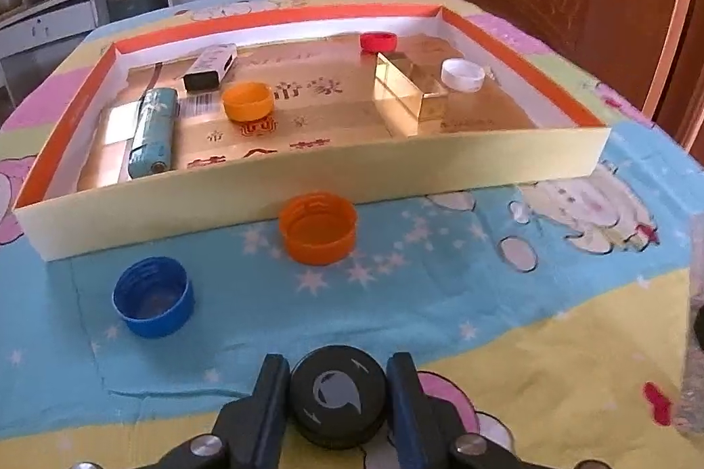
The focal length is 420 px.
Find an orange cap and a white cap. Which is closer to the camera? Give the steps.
Orange cap: at (319, 228), depth ~ 16.9 cm
White cap: at (463, 74), depth ~ 25.5 cm
Compare the depths: 16.9 < 25.5
Answer: orange cap
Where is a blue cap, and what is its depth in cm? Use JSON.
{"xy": [153, 296], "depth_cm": 14.6}
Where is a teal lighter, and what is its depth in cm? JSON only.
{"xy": [153, 133], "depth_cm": 20.5}
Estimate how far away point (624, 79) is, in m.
0.500
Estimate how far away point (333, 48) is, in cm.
31.1
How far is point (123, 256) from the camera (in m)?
0.164
